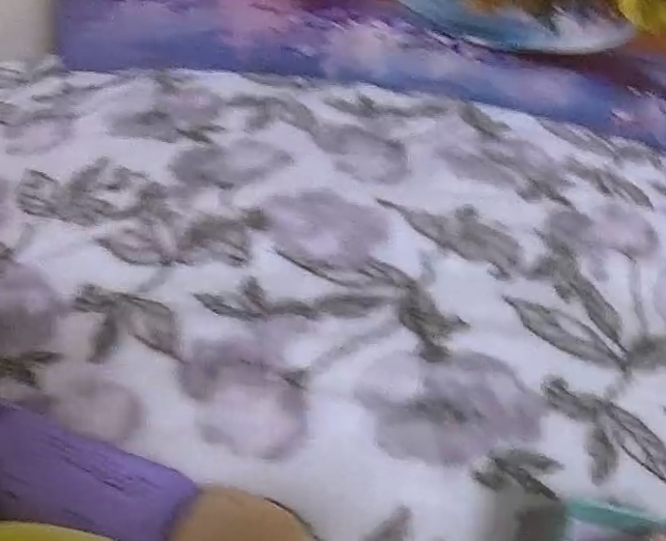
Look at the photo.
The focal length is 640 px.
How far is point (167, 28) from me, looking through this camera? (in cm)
about 42.5 cm
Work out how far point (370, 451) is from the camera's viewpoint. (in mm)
about 234 mm
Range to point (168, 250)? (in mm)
about 296 mm
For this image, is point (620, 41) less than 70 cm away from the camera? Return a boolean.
true
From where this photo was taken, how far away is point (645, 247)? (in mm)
about 331 mm
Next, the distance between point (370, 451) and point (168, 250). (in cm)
about 13.6 cm
